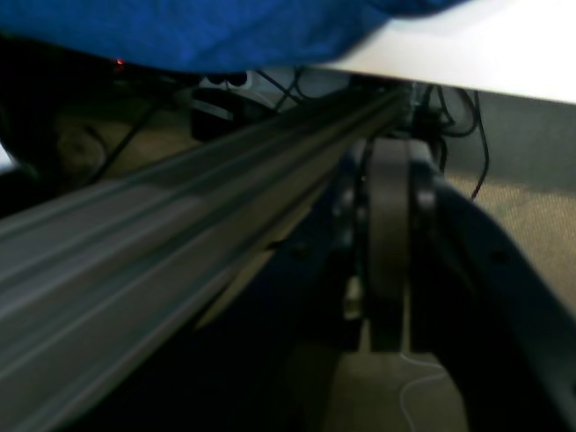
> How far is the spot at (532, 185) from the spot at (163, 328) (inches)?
around 31.9 inches
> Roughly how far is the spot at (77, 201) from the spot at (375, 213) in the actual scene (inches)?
around 7.6 inches
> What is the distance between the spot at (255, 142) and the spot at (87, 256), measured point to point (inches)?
around 6.9 inches
